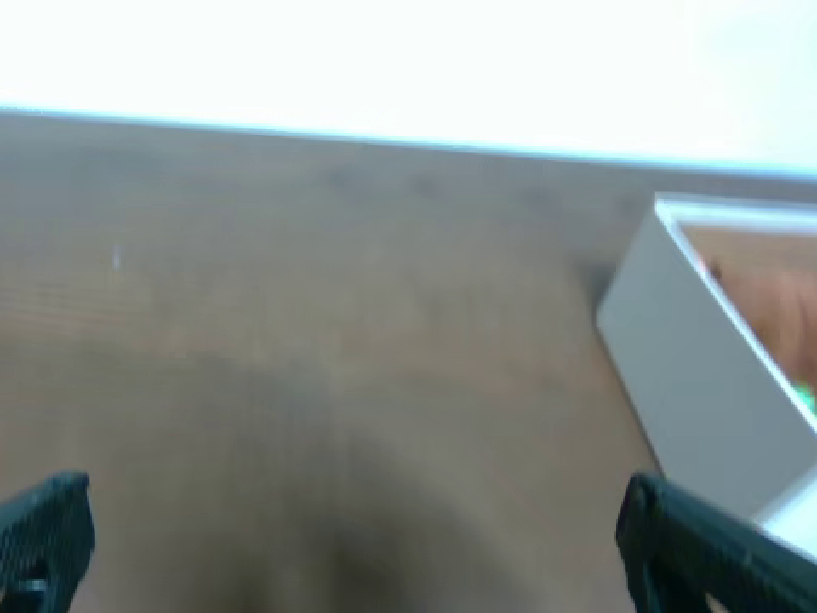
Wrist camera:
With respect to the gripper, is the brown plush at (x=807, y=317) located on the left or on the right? Right
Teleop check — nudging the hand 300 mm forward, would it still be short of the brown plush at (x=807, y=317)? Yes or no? No
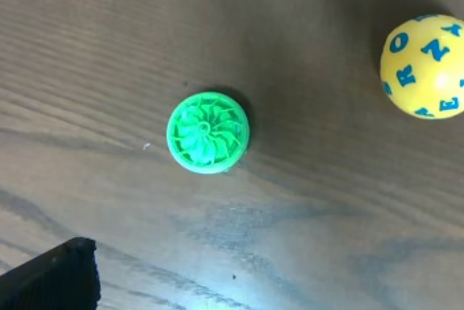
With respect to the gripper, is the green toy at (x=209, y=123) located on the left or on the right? Left
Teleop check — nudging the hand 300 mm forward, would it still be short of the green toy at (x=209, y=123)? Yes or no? No
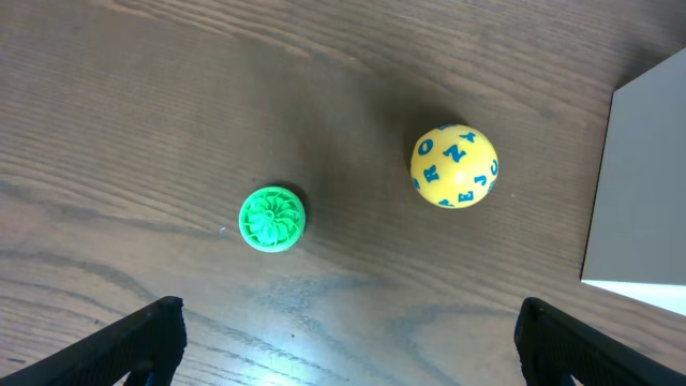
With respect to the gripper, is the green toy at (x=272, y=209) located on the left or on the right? Left
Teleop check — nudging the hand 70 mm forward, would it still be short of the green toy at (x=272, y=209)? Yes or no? Yes
